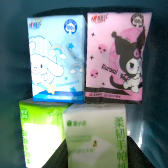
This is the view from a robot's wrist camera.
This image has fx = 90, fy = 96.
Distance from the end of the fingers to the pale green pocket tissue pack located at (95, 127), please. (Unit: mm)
33 millimeters
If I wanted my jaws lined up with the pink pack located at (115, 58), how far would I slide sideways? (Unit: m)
0.015 meters right
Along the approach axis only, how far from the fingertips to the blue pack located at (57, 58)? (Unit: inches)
0.9 inches
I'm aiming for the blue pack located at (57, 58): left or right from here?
Left
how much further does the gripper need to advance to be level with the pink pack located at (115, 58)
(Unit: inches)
0.7 inches
